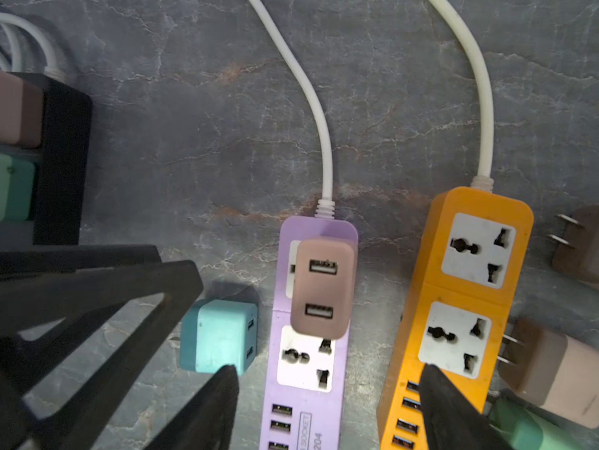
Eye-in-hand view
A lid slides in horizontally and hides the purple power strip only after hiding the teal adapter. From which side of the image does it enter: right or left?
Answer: left
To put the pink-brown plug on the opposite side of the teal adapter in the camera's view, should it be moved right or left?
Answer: left
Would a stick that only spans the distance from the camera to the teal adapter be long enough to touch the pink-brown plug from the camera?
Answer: yes
